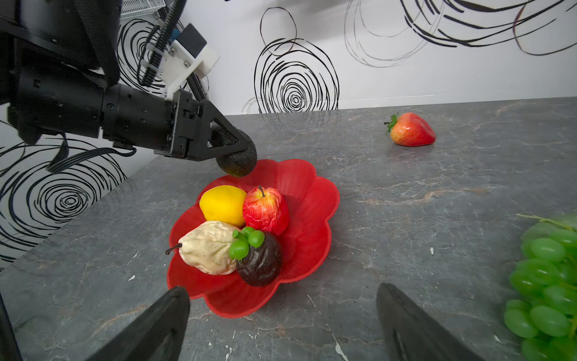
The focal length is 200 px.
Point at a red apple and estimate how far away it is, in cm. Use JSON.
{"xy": [265, 208], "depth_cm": 26.9}
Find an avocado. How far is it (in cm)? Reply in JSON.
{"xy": [237, 163], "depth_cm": 28.4}
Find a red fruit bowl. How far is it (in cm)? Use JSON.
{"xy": [311, 194], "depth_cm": 32.3}
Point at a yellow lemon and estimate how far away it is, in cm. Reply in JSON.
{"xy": [221, 202], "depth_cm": 31.1}
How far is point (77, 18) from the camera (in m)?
0.152
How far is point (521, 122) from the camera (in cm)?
35.6
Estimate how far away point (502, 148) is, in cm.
32.6
